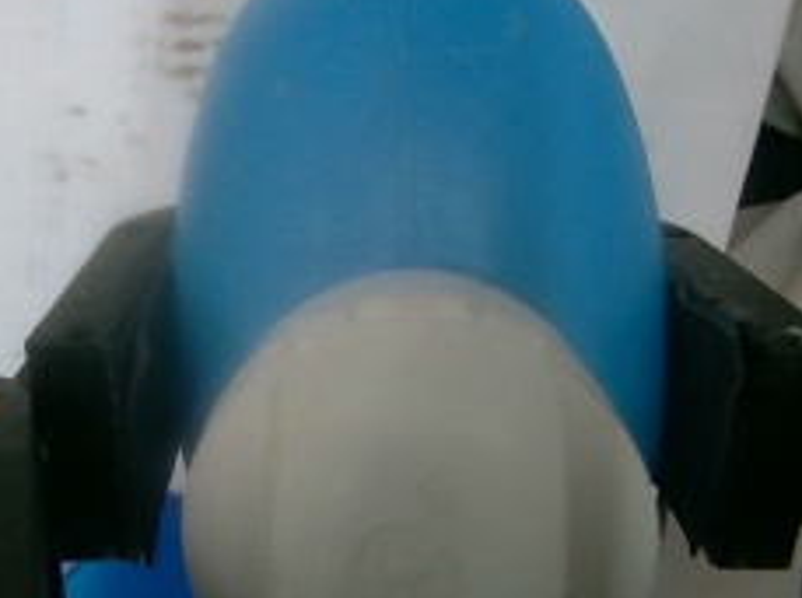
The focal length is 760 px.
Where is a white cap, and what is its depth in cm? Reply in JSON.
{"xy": [425, 512], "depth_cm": 6.1}
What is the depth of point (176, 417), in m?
0.090
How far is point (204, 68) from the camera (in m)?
0.335
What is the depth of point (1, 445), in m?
0.067
